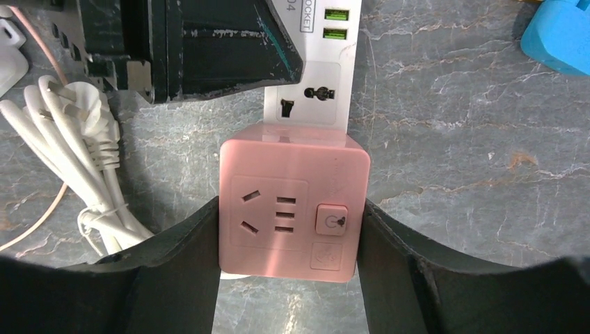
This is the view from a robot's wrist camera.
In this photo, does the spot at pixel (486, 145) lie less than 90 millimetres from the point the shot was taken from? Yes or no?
No

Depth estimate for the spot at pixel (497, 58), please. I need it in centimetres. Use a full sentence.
The z-distance from the camera to the spot at pixel (497, 58) is 18.9 centimetres.

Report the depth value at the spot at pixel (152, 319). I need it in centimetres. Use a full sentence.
The camera sees the spot at pixel (152, 319) at a depth of 6.8 centimetres.

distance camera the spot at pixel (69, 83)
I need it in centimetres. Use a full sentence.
The spot at pixel (69, 83) has a depth from the camera of 18.5 centimetres.

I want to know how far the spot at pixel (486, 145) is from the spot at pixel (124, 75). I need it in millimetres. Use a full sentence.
The distance from the spot at pixel (486, 145) to the spot at pixel (124, 75) is 216 millimetres.

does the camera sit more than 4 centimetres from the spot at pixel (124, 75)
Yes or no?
Yes

